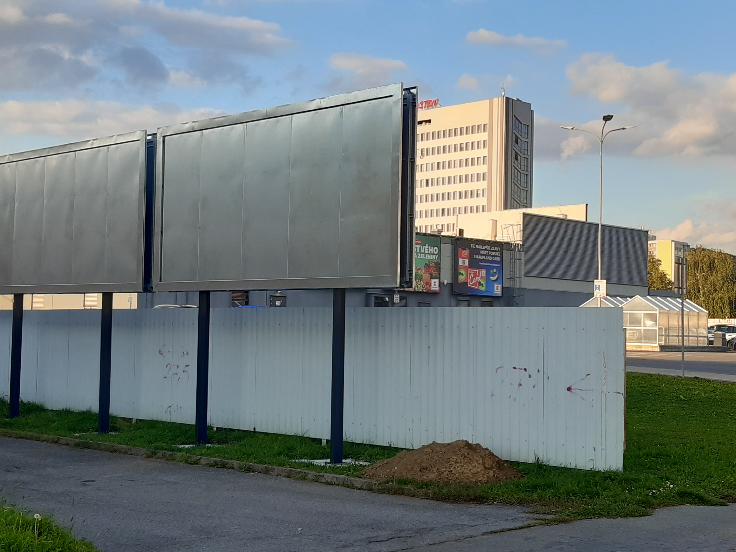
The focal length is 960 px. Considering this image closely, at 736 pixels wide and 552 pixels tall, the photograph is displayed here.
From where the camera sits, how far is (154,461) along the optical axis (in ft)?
47.8

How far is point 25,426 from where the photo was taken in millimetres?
18410

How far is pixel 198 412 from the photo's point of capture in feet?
51.9

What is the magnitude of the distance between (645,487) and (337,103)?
6.59 m

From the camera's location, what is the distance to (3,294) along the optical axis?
65.4 feet

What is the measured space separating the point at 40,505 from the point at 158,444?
5142 mm

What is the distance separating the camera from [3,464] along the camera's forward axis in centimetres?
1410

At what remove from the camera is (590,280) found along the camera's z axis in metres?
80.6

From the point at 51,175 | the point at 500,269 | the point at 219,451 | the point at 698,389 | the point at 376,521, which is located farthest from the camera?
the point at 500,269

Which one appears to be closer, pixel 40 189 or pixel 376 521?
pixel 376 521

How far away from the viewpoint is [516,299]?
234 feet

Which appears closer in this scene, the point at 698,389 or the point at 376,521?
the point at 376,521

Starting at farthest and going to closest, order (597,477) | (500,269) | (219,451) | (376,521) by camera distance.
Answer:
(500,269) > (219,451) > (597,477) > (376,521)

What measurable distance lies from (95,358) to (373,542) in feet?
40.9

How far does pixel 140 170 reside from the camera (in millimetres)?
16748

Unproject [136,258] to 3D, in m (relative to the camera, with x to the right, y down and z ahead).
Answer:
(-4.06, -0.31, 16.67)

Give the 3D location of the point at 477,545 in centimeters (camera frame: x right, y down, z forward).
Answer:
(99, 245, 871)

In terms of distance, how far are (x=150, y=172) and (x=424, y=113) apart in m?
5.35

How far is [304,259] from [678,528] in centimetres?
659

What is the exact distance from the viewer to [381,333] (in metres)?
14.8

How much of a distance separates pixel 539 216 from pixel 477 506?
6612 cm

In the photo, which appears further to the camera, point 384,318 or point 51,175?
point 51,175

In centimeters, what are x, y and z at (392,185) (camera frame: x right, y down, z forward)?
(32, -122, 1299)
